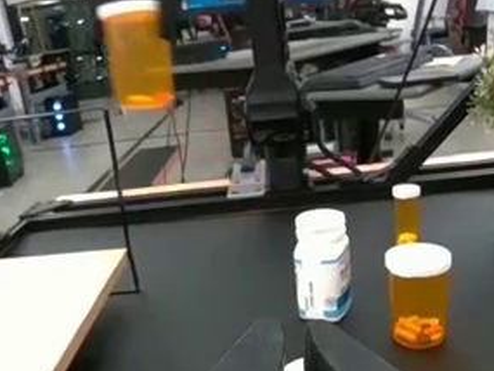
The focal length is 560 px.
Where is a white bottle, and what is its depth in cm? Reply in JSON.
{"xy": [323, 255], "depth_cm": 43.8}
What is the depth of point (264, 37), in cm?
66.6
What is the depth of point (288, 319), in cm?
47.4
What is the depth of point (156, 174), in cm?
363.6
